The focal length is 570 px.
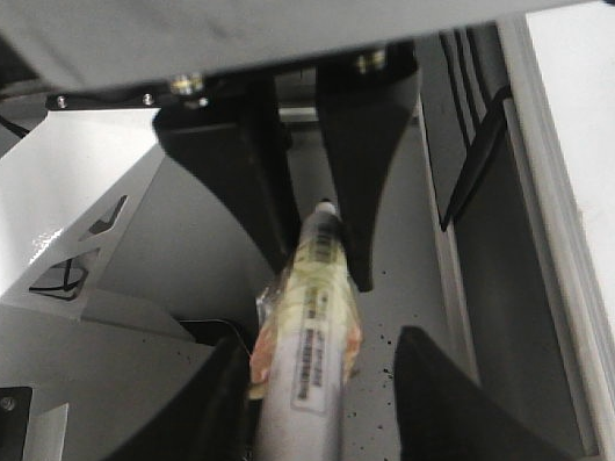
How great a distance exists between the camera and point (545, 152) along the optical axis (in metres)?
0.33

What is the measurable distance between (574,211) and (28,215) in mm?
420

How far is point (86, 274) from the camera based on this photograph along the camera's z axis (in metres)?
0.56

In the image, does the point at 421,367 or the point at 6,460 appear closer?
the point at 421,367

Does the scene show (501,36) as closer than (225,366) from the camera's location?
No

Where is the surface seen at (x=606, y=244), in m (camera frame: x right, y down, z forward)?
(0.156, 0.007, 0.294)

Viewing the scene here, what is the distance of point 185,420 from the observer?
82 mm

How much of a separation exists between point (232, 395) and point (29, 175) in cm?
45.2

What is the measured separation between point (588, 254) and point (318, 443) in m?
0.25

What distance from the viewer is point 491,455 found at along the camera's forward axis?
0.07 metres

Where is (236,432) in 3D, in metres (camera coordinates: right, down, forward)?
(-0.012, 0.035, 0.099)

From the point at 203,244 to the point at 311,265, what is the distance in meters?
1.12

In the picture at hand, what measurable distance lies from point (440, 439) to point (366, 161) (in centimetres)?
7.1

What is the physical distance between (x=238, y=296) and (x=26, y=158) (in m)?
0.73

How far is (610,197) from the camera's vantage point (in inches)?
11.72

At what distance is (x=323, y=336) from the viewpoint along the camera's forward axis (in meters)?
0.11

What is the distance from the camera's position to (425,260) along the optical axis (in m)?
1.16

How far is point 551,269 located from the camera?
1.074 feet

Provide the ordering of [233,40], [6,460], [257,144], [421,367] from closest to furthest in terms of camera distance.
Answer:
1. [233,40]
2. [421,367]
3. [257,144]
4. [6,460]

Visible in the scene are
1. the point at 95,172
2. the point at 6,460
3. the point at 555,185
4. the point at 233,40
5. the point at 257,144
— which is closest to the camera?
the point at 233,40

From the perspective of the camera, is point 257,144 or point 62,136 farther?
point 62,136

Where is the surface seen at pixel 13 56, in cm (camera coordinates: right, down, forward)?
(-7.3, -4.3, 14.4)

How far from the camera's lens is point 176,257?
1.23 meters
